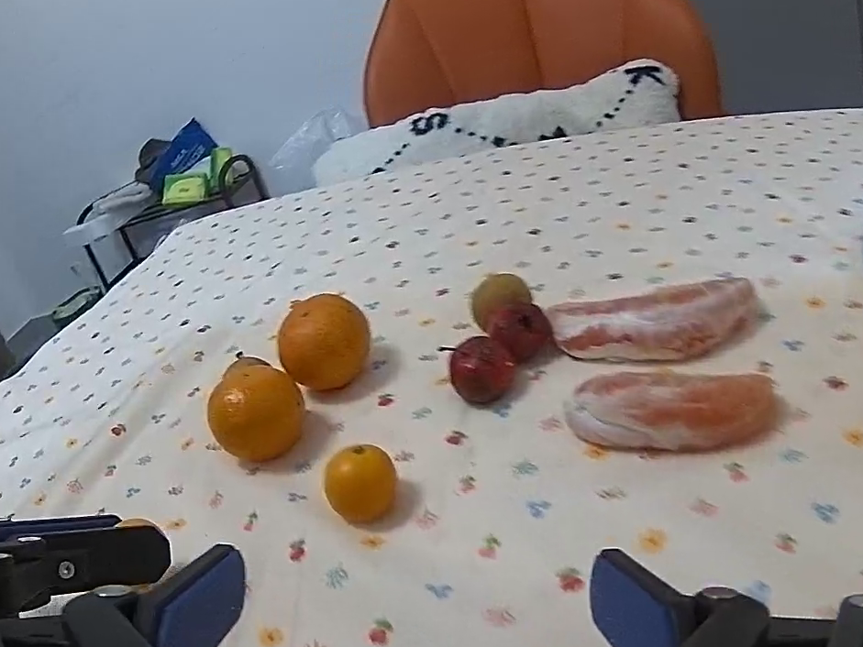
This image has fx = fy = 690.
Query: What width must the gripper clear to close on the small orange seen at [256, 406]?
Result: 39 millimetres.
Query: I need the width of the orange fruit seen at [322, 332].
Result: 40 millimetres.
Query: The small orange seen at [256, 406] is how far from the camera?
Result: 255 millimetres.
